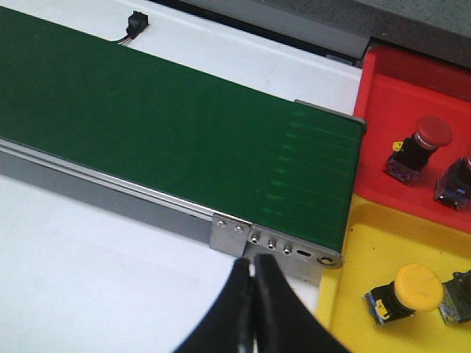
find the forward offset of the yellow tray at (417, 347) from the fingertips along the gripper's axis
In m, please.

0.177 m

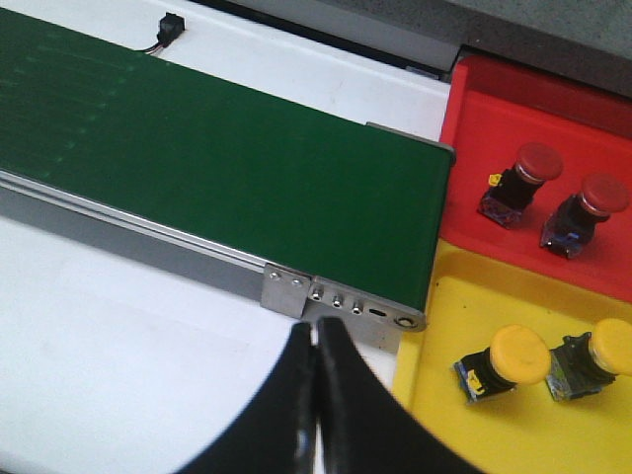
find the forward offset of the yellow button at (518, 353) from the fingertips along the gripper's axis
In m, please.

0.161 m

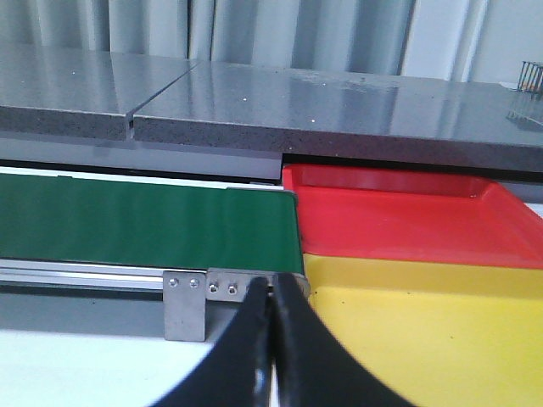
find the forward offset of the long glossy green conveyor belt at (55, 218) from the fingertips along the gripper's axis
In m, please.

0.244 m

